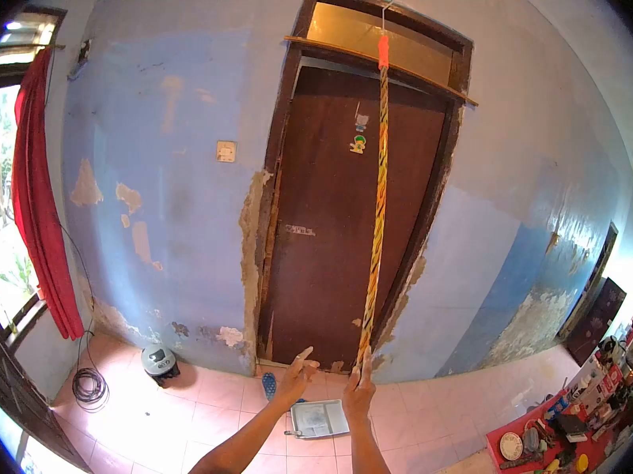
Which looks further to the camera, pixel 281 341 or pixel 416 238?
pixel 281 341

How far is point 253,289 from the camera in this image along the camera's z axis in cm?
118.6

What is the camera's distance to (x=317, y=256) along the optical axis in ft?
4.287

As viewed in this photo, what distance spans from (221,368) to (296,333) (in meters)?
0.597

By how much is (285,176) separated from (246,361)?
117.9 centimetres

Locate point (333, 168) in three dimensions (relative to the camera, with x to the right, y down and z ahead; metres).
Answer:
(0.079, -0.327, 1.131)

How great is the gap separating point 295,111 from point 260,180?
38.4 centimetres

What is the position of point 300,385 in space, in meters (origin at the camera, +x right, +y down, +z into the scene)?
(-0.034, 0.304, 0.434)

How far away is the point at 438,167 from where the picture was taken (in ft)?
3.365

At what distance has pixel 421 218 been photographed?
112.3 centimetres

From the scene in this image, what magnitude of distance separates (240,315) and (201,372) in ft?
2.107

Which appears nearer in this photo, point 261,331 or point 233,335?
point 233,335

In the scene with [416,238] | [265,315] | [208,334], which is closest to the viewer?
[416,238]

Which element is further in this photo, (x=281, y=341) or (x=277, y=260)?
(x=281, y=341)

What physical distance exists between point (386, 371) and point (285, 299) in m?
0.920

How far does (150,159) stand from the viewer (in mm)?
870

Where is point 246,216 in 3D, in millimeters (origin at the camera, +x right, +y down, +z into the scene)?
(-307, -90, 1037)

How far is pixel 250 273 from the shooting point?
1148mm

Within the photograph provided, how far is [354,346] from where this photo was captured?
1514mm

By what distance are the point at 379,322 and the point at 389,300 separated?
16.7 centimetres

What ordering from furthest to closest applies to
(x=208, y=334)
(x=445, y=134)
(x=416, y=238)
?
(x=208, y=334) > (x=416, y=238) > (x=445, y=134)

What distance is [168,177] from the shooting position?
3.046ft

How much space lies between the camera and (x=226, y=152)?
2.993 feet
